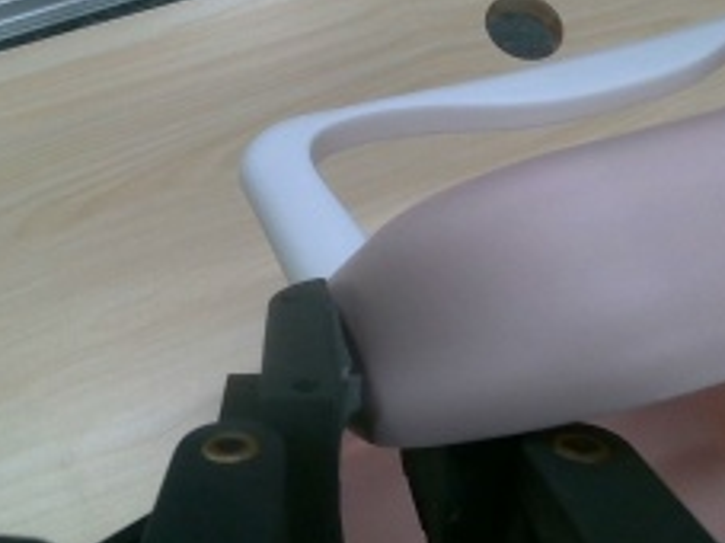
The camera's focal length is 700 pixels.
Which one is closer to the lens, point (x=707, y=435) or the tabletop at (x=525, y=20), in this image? point (x=707, y=435)
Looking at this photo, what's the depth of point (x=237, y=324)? 13.8 inches
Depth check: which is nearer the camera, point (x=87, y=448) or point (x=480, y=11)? point (x=87, y=448)
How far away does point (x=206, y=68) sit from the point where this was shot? 15.6 inches
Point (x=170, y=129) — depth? 15.0 inches
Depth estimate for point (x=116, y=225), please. 14.1 inches
